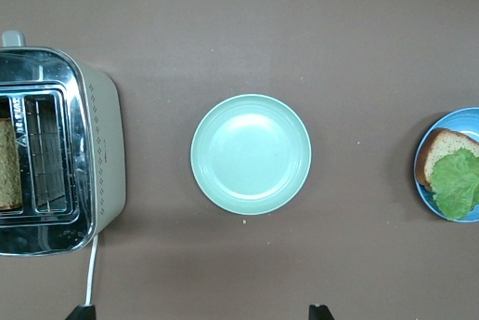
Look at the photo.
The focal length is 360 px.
If you stuck a marker halfway between the lettuce and the toaster, which side of the marker would the lettuce be on, left or right?
A: right
B: left
Answer: A: right
Zoomed in at the top of this image and scrolling down, which of the lettuce or the toaster comes into view first?
A: the toaster
B: the lettuce
Answer: A: the toaster
If the lettuce were moved halfway toward the toaster, would it then be right of the toaster in the camera's view?
A: yes
B: no
Answer: A: yes
